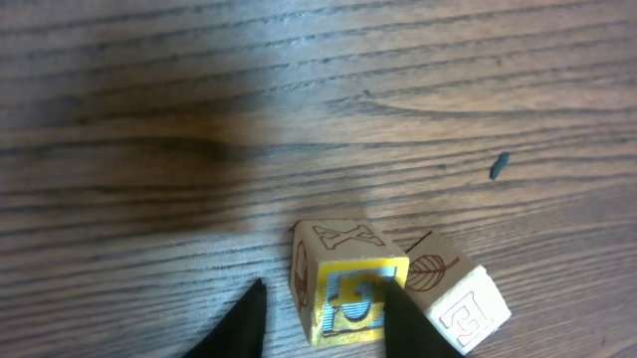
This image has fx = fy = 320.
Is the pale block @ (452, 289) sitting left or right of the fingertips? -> Right.
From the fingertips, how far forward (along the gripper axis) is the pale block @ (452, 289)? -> 12 mm.
